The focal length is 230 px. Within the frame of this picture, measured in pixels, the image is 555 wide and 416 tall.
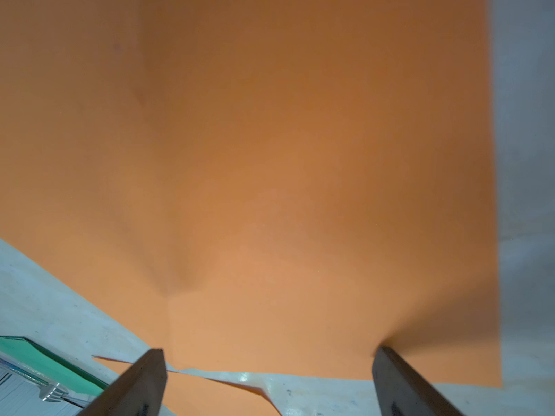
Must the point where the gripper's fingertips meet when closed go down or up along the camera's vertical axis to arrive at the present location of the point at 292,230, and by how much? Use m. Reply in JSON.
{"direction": "up", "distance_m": 0.049}

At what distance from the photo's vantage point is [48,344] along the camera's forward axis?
9.44 inches

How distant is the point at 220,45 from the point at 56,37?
3.8 centimetres

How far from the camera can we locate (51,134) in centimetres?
6.8

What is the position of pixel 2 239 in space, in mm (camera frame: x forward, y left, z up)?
(115, 141, -15)

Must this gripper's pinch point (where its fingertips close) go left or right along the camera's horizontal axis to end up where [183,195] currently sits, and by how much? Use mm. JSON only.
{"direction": "left", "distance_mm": 26}

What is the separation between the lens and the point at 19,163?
7.8cm

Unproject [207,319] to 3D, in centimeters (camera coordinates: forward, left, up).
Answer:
(11.4, 3.5, -5.2)

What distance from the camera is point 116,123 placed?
0.061 metres

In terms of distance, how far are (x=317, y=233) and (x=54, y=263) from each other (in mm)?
138

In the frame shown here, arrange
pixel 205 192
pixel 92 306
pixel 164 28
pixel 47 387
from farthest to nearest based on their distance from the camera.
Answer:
pixel 47 387, pixel 92 306, pixel 205 192, pixel 164 28

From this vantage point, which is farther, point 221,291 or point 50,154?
point 221,291

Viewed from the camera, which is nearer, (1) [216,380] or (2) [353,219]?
(2) [353,219]

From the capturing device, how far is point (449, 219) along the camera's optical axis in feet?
0.181

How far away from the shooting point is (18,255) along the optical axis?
12.2 centimetres

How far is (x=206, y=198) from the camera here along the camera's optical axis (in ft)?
0.224

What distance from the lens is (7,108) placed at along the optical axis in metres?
0.066

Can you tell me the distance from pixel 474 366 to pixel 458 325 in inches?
1.06

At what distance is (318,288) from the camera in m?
0.080

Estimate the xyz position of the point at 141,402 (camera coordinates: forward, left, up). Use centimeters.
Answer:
(7.2, 4.4, -5.9)

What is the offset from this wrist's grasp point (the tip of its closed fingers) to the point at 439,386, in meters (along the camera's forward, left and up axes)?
(0.007, -0.073, -0.018)

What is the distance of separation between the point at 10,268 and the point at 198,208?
15.7 centimetres

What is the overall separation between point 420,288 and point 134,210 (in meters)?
0.094

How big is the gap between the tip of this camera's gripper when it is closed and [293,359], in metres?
0.033

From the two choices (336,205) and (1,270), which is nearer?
(336,205)

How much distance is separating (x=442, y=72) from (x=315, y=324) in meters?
0.085

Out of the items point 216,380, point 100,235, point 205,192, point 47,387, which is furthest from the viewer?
point 47,387
